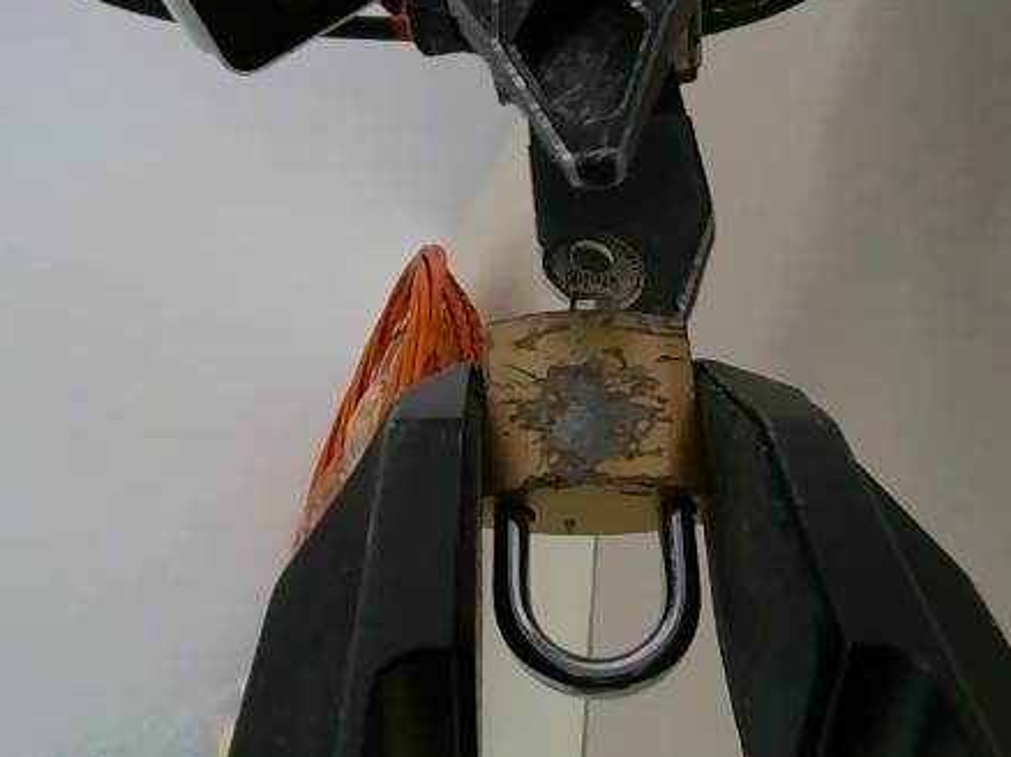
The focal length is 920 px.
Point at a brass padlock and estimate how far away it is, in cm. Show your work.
Pixel: (592, 393)
Edges: (591, 310), (596, 534)
Apparent size = √((596 − 591)² + (534 − 310)²) = 224 px
Physical size ≈ 2.4 cm
Distance = focal length × physical size / apparent size = 920 × 2.4 / 224 = 9.9 cm
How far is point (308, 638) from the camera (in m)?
0.062
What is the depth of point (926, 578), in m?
0.066
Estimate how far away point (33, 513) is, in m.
0.628
